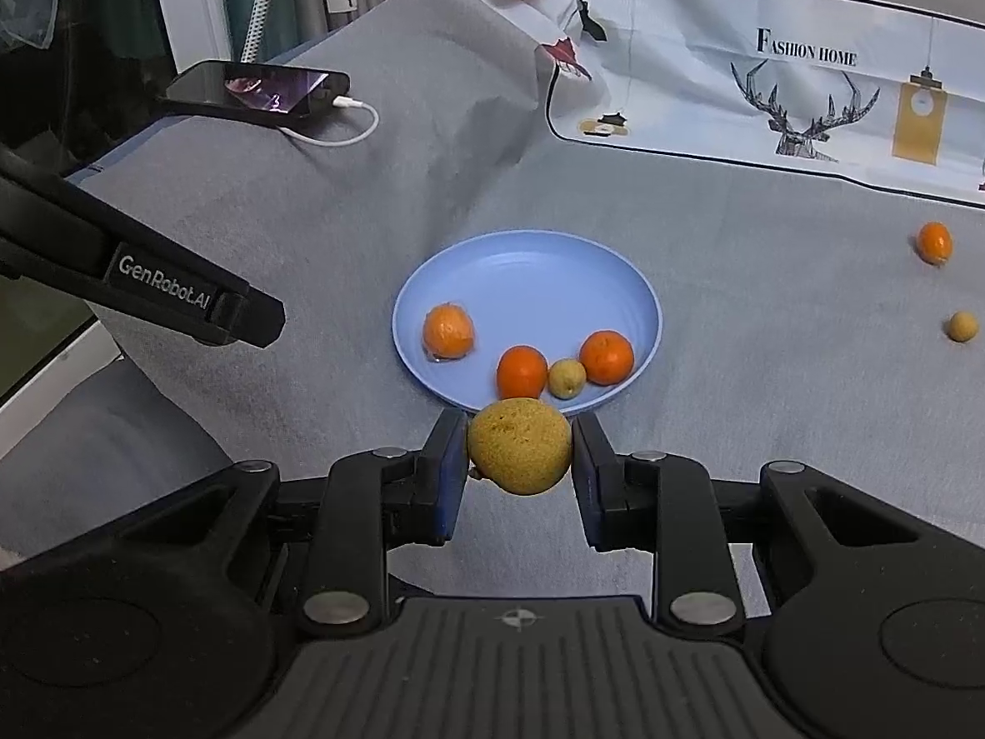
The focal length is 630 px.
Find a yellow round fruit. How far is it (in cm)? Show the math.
Location: (519, 441)
Opposite edges: (519, 398), (519, 494)
Apparent size = 494 − 398 = 96 px
Real size ≈ 2.1 cm
Distance = focal length × real size ÷ apparent size = 630 × 2.1 ÷ 96 = 13.8 cm
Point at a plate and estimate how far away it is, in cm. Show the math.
Location: (528, 287)
Opposite edges: (392, 316), (661, 326)
Apparent size = √((661 − 392)² + (326 − 316)²) = 269 px
Real size ≈ 20.1 cm
Distance = focal length × real size ÷ apparent size = 630 × 20.1 ÷ 269 = 47.1 cm
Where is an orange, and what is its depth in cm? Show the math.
Location: (607, 355)
Opposite edges: (594, 332), (619, 381)
Apparent size = √((619 − 594)² + (381 − 332)²) = 55 px
Real size ≈ 3.8 cm
Distance = focal length × real size ÷ apparent size = 630 × 3.8 ÷ 55 = 43.5 cm
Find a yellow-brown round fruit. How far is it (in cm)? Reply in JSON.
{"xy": [964, 325], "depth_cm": 43.5}
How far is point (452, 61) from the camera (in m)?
0.571
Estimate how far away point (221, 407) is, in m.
0.345
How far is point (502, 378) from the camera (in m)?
0.410
